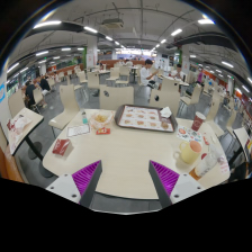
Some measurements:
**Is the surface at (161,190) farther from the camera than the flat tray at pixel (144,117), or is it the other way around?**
The flat tray at pixel (144,117).

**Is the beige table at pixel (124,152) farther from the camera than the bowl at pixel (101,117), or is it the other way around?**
The bowl.

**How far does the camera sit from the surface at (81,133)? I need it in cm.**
56.9 centimetres.

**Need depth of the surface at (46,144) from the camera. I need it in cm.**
136.2 centimetres.

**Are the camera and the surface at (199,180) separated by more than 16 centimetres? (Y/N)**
Y.

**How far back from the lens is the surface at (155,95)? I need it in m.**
0.907 metres.

